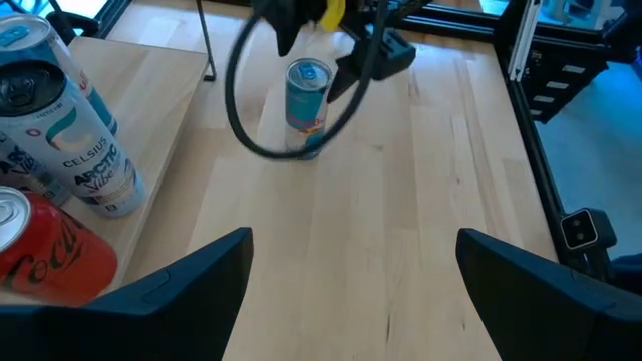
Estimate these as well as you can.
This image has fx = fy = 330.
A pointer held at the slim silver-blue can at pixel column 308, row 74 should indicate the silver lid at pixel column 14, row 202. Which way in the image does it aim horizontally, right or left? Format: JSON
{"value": "left"}
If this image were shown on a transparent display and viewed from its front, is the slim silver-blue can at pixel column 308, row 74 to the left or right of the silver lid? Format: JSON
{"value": "right"}
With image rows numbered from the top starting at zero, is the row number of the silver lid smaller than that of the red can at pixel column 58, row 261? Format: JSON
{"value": "yes"}
